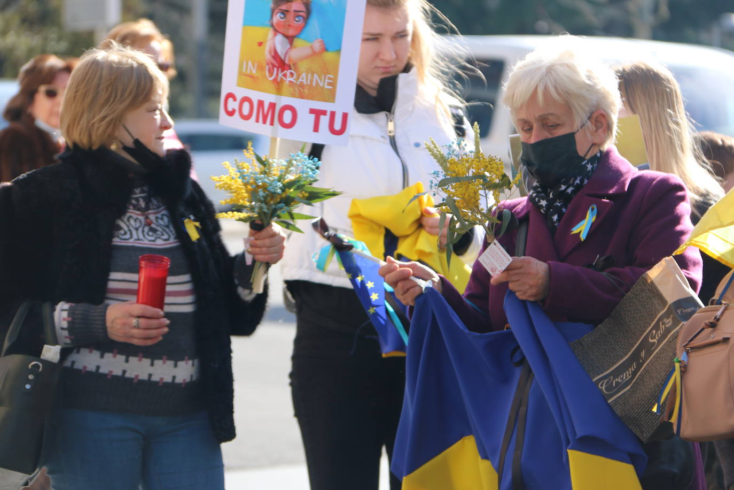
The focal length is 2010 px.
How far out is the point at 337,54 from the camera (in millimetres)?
6621

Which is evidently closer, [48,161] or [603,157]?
[603,157]

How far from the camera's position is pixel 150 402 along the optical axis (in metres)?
5.89

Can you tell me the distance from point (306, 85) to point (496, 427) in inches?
65.8

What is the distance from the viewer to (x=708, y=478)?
6797 mm

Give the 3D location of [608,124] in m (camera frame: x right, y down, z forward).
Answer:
(0.66, -0.33, 5.50)

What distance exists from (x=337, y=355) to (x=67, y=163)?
1333 mm

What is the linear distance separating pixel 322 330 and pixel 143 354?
1.10 m

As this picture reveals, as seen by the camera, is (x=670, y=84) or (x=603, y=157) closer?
(x=603, y=157)

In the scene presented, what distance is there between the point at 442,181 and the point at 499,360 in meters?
0.54

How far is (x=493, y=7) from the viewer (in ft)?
164

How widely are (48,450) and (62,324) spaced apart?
394 millimetres

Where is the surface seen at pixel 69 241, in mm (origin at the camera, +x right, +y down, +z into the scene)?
(-852, -10, 5762)

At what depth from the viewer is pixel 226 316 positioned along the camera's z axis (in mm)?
6320

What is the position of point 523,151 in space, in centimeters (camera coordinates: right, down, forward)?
(43, -26, 550)

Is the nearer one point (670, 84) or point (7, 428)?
point (7, 428)

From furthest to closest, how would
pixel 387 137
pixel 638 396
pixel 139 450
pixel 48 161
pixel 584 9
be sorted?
pixel 584 9 > pixel 48 161 > pixel 387 137 > pixel 139 450 > pixel 638 396

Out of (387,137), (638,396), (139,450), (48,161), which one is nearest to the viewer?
(638,396)

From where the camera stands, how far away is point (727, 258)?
193 inches

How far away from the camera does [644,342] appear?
16.7 feet

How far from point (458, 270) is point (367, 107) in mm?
703

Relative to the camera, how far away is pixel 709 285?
654 cm

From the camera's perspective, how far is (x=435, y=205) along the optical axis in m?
5.49
